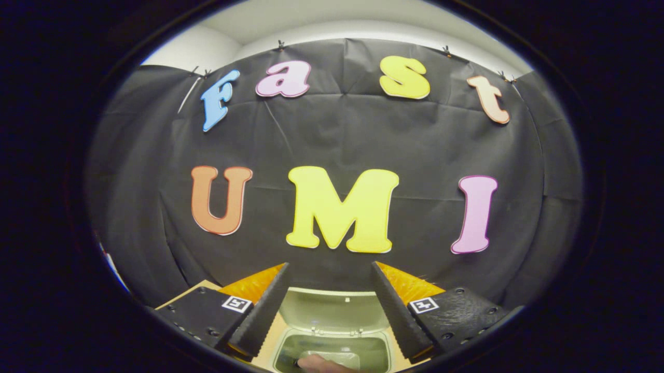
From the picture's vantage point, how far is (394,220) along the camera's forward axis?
1.580 ft

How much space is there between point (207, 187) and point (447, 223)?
0.886m

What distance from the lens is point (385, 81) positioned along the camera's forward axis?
0.454m

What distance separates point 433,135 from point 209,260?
1.052m

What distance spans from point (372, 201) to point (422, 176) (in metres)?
0.183

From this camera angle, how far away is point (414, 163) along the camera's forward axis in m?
0.465

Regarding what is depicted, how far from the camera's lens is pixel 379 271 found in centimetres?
12.9

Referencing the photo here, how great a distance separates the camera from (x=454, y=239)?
0.415m

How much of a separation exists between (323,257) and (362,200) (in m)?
0.250

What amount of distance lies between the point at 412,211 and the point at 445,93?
1.739 ft

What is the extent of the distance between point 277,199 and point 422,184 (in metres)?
0.467

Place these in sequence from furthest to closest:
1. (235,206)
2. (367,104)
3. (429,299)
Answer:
(235,206)
(367,104)
(429,299)

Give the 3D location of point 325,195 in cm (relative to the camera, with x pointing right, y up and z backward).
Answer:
(-2.6, -1.1, -51.3)

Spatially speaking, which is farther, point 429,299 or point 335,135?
point 335,135

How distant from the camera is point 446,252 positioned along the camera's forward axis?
423 mm

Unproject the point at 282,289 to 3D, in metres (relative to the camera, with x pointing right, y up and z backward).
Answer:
(-0.044, -0.094, -0.112)

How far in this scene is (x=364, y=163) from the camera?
1.630 feet

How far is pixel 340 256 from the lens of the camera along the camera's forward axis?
51.1 centimetres

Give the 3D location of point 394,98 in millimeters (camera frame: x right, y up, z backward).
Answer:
(212, 372, -461)

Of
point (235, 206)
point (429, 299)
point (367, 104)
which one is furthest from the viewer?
point (235, 206)

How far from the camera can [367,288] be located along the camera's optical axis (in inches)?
19.29

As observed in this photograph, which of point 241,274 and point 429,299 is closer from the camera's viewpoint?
point 429,299
